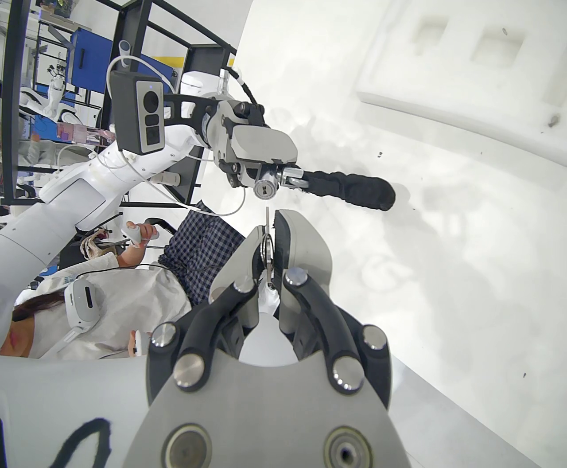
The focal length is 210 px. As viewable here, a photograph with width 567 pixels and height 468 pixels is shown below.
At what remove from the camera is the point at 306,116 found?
441mm

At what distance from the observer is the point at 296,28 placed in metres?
0.441

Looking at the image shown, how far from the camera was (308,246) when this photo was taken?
0.305ft

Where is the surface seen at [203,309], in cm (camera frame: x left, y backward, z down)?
(2.6, -7.5, 3.1)

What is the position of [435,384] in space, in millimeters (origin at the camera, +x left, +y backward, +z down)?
(-257, -309, 259)

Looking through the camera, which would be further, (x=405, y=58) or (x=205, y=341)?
(x=405, y=58)

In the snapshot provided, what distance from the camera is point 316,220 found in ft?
1.429

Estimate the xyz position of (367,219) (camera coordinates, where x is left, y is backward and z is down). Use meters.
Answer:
(-0.164, -0.373, -0.006)

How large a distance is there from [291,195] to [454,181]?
0.946 ft

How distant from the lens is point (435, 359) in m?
0.310

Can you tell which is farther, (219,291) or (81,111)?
(81,111)

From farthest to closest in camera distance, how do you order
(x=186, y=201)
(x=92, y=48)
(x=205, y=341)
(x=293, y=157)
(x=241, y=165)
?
1. (x=92, y=48)
2. (x=186, y=201)
3. (x=241, y=165)
4. (x=293, y=157)
5. (x=205, y=341)

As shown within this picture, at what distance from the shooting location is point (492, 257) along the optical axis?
0.268 meters

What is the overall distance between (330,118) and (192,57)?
3.549ft

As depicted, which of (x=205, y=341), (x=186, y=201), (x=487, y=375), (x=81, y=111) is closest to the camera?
(x=205, y=341)

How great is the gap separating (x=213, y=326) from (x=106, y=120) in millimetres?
1286

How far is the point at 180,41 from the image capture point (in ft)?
3.373

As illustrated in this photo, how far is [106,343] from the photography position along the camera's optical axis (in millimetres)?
586

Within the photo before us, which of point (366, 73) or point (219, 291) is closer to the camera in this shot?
point (219, 291)

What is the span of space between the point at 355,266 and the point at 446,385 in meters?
0.231

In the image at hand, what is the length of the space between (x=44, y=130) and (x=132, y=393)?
3.214 metres

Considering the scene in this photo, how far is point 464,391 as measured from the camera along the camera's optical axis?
0.284 metres

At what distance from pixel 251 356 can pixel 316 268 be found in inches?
13.92
